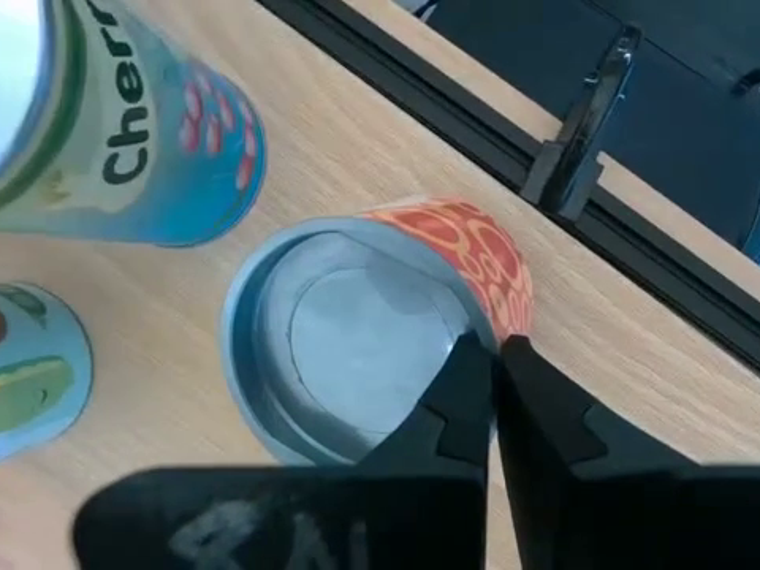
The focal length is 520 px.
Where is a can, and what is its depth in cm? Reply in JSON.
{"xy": [15, 363], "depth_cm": 15.8}
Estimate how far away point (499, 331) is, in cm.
10.3
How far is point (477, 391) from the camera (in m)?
0.08
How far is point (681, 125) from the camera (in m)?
0.56
